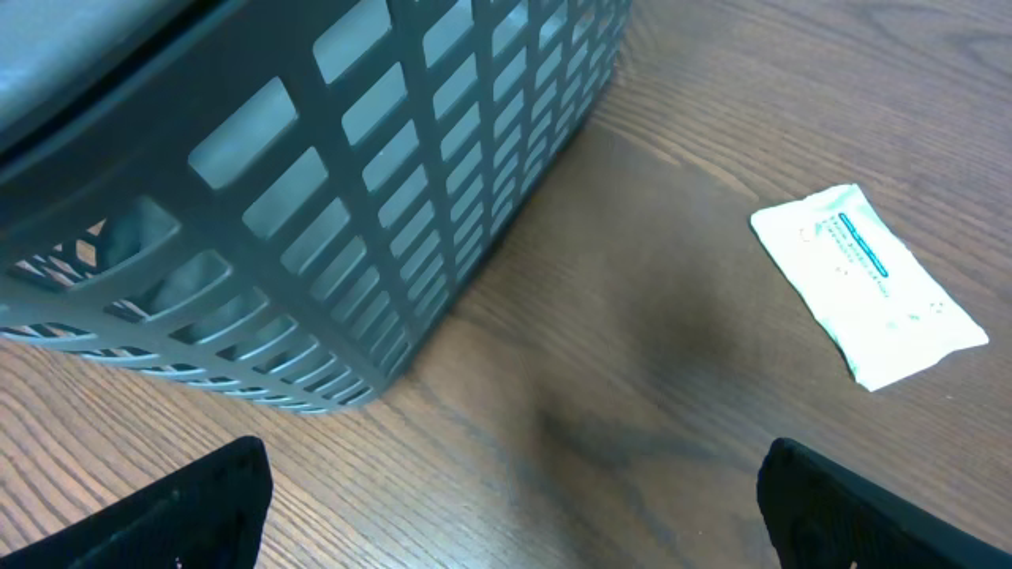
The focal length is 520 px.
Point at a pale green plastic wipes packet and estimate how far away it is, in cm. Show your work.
Location: (897, 324)
Edges: (810, 196), (928, 367)
Apparent size = √((928 − 810)² + (367 − 196)²) = 208 px
True size ≈ 12.9 cm
Distance from the camera = focal length × true size ÷ apparent size = 520 × 12.9 ÷ 208 = 32.2 cm
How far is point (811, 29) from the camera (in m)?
0.450
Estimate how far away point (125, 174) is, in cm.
9.2
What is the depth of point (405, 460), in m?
0.303
